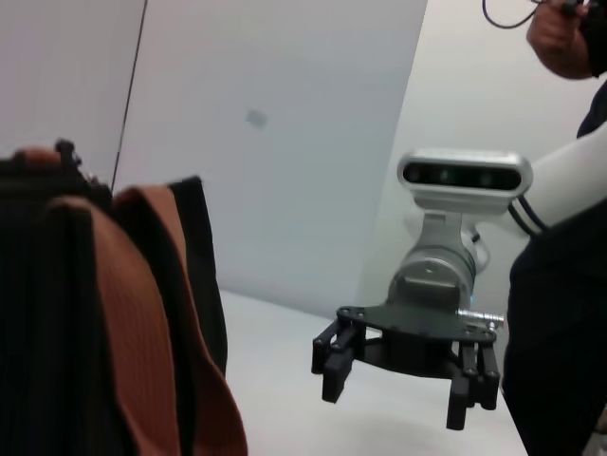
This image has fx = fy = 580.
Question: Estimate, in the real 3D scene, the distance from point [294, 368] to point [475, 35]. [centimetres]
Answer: I get 140.8 centimetres.

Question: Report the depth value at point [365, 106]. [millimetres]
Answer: It's about 842 millimetres away.

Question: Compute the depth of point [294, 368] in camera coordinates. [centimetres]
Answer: 63.3 centimetres or so.

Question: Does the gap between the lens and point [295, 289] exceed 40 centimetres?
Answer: yes

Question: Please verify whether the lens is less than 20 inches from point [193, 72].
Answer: no

